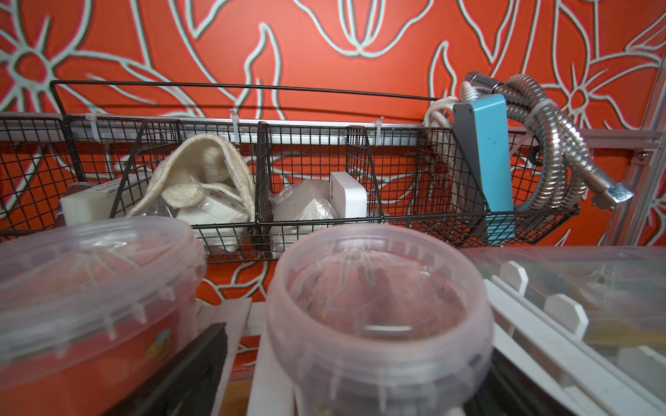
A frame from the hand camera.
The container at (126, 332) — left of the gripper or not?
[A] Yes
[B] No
A
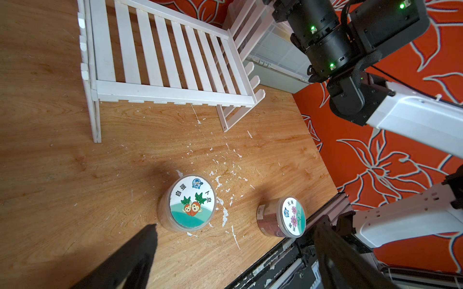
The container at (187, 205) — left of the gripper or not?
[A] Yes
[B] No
A
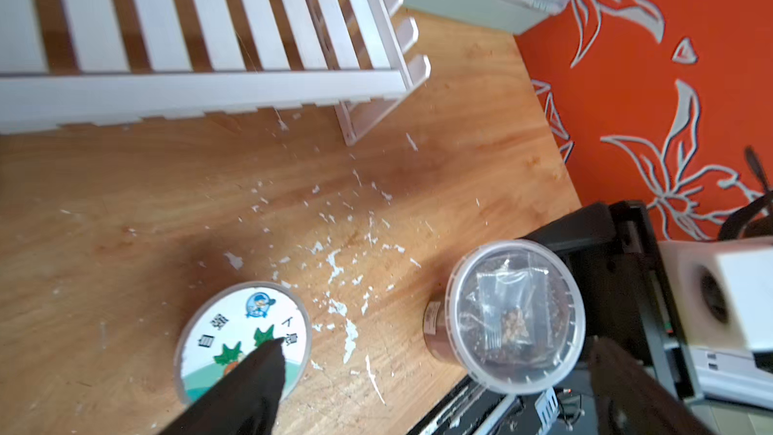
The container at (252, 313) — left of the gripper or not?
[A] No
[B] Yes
B
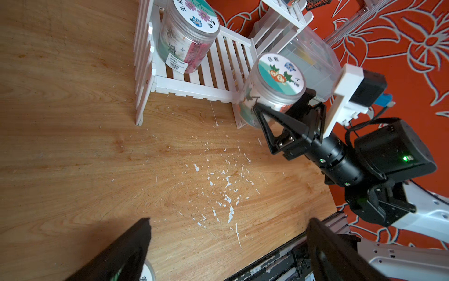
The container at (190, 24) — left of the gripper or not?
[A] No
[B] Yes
B
